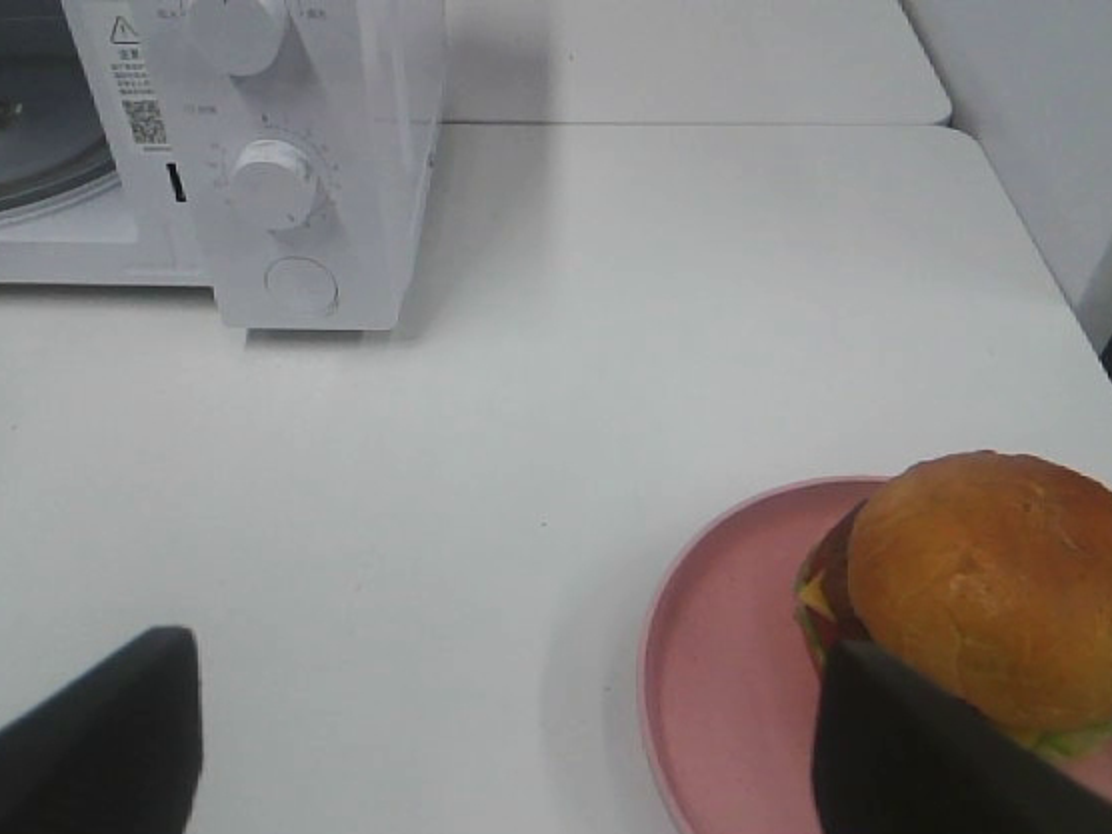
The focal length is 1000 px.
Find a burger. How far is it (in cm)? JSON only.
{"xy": [991, 569], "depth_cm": 29.6}
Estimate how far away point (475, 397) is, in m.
0.51
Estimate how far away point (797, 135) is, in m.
0.68
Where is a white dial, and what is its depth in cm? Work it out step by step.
Location: (271, 179)
Endpoints: (234, 164), (312, 203)
Apparent size = √((312 − 234)² + (203 − 164)²) = 87 px
Actual size ≈ 3.7 cm
Depth = focal length × actual size ÷ apparent size = 1000 × 3.7 ÷ 87 = 42.5 cm
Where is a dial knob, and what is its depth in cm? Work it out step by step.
Location: (241, 35)
Endpoints: (191, 38), (283, 38)
Apparent size = 283 − 191 = 92 px
Actual size ≈ 3.6 cm
Depth = focal length × actual size ÷ apparent size = 1000 × 3.6 ÷ 92 = 39.1 cm
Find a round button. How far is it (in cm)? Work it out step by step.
Location: (299, 281)
Endpoints: (267, 288), (337, 288)
Apparent size = 337 − 267 = 70 px
Actual size ≈ 3.5 cm
Depth = focal length × actual size ÷ apparent size = 1000 × 3.5 ÷ 70 = 50.0 cm
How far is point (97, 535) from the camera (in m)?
0.45
